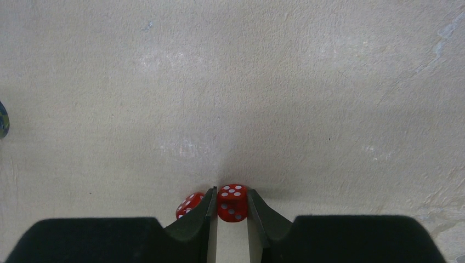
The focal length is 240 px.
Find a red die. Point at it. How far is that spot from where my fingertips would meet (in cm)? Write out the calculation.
Where the fingertips would meet: at (232, 193), depth ≈ 14.6 cm
Red die: at (233, 192), depth ≈ 14.6 cm
Forward = object depth - fingertip depth = 14.6 - 14.6 = 0.0 cm
Right of the fingertips ≈ 0.0 cm
Down from the fingertips ≈ -0.1 cm
Distance = √(forward² + right² + down²) = √(0.0² + 0.0² + (-0.1)²) = 0.1 cm
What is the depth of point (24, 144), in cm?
17.1
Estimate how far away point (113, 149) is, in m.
0.161
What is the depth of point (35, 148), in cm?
17.1
